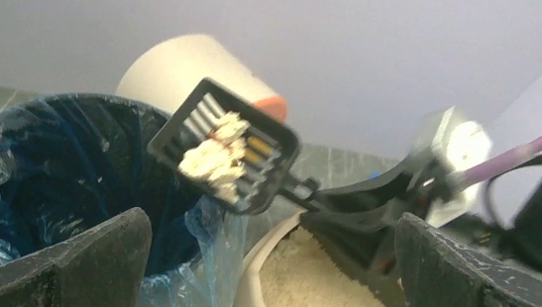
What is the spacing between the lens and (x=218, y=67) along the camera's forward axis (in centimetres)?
64.2

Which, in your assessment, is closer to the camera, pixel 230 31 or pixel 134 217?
pixel 134 217

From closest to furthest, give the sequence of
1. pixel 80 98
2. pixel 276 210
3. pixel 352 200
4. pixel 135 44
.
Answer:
pixel 352 200 < pixel 80 98 < pixel 135 44 < pixel 276 210

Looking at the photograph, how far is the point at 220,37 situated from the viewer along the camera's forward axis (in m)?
0.782

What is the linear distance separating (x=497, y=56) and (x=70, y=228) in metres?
0.885

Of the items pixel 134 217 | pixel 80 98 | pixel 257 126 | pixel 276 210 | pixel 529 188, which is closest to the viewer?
pixel 134 217

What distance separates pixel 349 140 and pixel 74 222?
65.2 cm

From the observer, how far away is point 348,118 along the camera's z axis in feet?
3.223

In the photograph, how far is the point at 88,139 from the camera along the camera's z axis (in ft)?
1.633

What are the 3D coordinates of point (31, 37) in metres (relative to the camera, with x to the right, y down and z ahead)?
(-0.399, -0.194, 0.731)

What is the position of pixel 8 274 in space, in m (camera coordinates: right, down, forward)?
(-0.053, 0.025, 0.087)

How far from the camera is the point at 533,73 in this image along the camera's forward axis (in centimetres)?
96.0

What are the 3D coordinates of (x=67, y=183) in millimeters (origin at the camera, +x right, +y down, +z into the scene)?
(-248, 37, 532)

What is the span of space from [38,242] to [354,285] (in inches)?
20.49

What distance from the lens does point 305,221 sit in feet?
1.289

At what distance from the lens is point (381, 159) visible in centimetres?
109.8

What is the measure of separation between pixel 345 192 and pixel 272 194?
0.065 metres

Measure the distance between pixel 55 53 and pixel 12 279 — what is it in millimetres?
774

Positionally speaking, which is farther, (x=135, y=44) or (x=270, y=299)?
(x=135, y=44)

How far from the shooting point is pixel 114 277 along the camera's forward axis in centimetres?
11.9

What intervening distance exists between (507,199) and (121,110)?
2.964 feet

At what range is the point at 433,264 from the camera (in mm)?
108

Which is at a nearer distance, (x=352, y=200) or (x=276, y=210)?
(x=352, y=200)
